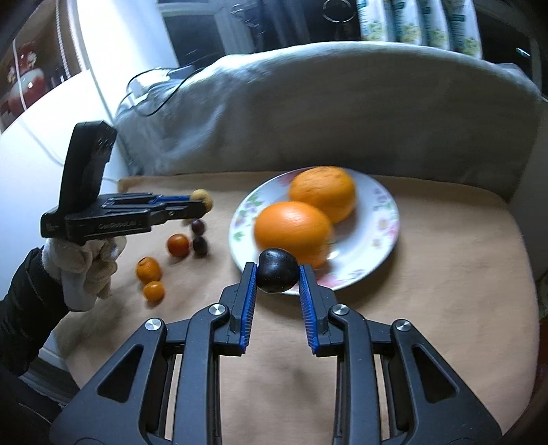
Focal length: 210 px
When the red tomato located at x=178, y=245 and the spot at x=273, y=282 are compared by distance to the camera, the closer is the spot at x=273, y=282.
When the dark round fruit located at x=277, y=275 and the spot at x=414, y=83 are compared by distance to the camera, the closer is the dark round fruit located at x=277, y=275.
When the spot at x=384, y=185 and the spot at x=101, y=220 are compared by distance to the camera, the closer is the spot at x=101, y=220.
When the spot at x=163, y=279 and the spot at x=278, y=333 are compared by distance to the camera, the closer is the spot at x=278, y=333.
